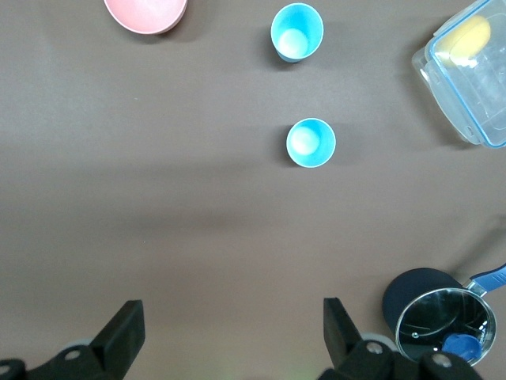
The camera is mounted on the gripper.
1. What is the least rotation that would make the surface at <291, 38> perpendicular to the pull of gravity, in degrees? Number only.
2
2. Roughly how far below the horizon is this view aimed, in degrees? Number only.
79
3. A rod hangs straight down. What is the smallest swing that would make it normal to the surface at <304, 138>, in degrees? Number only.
17
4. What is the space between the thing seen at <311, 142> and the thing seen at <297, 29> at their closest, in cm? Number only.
8.9
